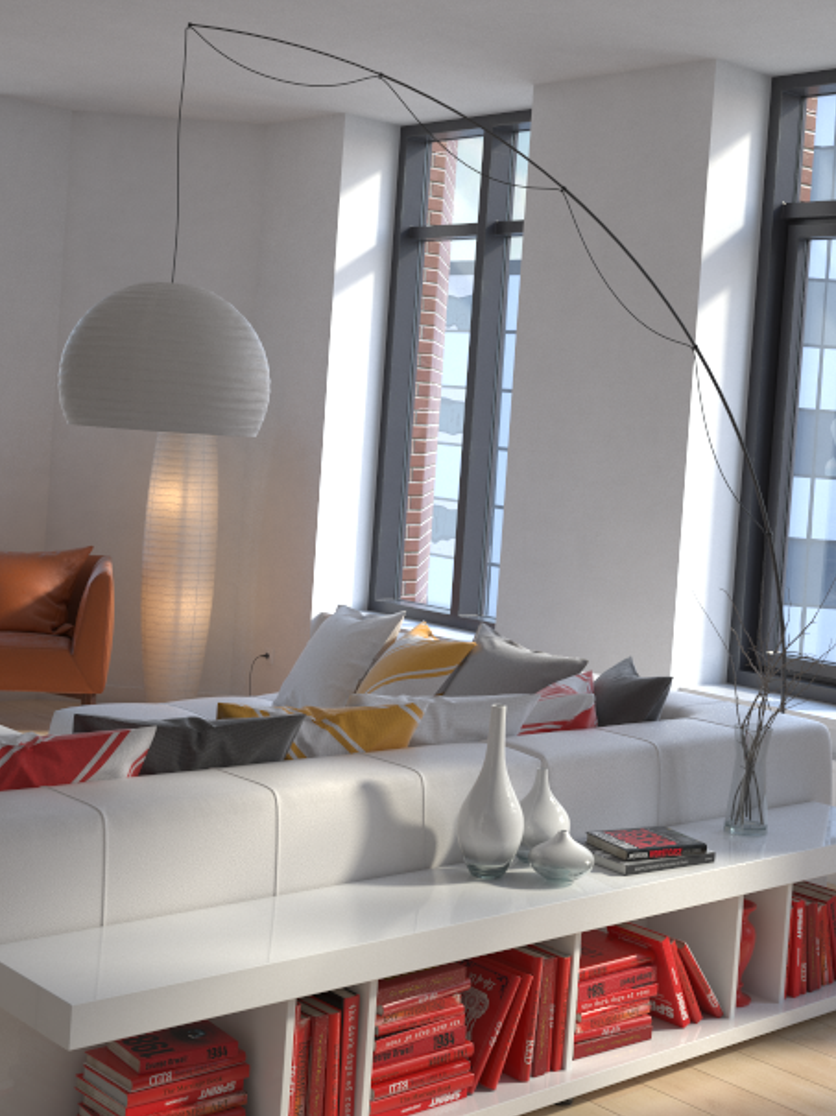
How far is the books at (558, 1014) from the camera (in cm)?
380.3
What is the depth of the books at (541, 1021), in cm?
378.0
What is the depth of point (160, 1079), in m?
3.184
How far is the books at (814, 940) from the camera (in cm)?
454.0
